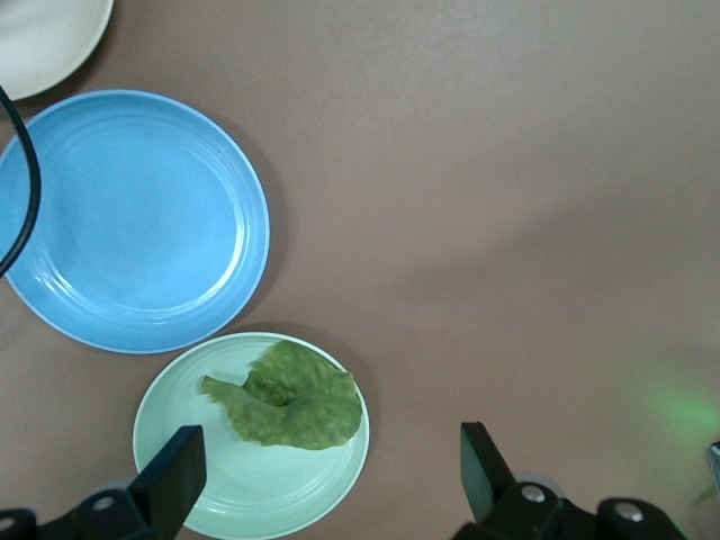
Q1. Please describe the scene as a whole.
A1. A brown surface holds a blue plate, a light green plate with a green leaf on it, and part of a white plate at the upper left corner. A black cable curves in from the left edge. Two black gripper fingers are visible along the bottom, and a faint green glow appears on the surface at the right.

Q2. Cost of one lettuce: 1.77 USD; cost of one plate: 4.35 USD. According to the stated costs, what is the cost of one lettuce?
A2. The cost of one lettuce is 1.77 USD.

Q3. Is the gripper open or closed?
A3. The gripper is open.

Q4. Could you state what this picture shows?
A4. The picture shows plates on a brown surface, one of them holding a leafy green, with the black fingers of a gripper at the bottom.

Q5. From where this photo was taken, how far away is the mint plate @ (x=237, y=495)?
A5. 40.2 cm

